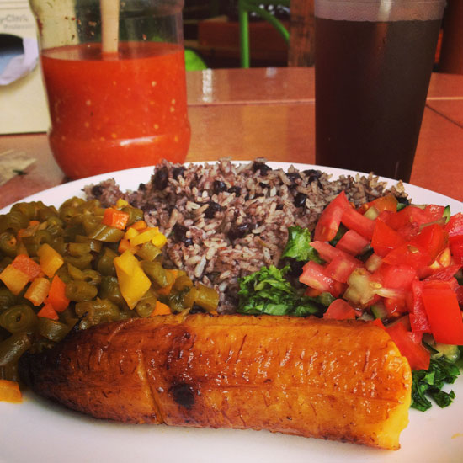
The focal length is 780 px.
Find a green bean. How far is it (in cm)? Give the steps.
Location: (97, 312)
Opposite edges: (77, 313), (119, 310)
Size in the image = sqrt((119 - 77)**2 + (313 - 310)**2) = 42 px
Actual size ~ 1.7 cm
Depth = focal length * actual size / size in the image = 780 * 1.7 / 42 = 31.6 cm
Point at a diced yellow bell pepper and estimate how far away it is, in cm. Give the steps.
Location: (130, 278)
Opposite edges: (125, 252), (135, 305)
Size in the image = sqrt((135 - 125)**2 + (305 - 252)**2) = 54 px
Actual size ~ 2.3 cm
Depth = focal length * actual size / size in the image = 780 * 2.3 / 54 = 33.2 cm
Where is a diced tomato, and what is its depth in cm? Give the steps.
Location: (418, 310)
Opposite edges: (415, 280), (421, 332)
Size in the image = sqrt((421 - 415)**2 + (332 - 280)**2) = 52 px
Actual size ~ 2.1 cm
Depth = focal length * actual size / size in the image = 780 * 2.1 / 52 = 31.5 cm
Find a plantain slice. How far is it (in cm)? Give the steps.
Location: (235, 375)
Opposite edges: (19, 364), (410, 385)
Size in the image = sqrt((410 - 19)**2 + (385 - 364)**2) = 392 px
Actual size ~ 14.1 cm
Depth = focal length * actual size / size in the image = 780 * 14.1 / 392 = 28.1 cm
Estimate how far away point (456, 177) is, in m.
0.479
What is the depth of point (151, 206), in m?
0.395
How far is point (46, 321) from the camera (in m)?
0.309
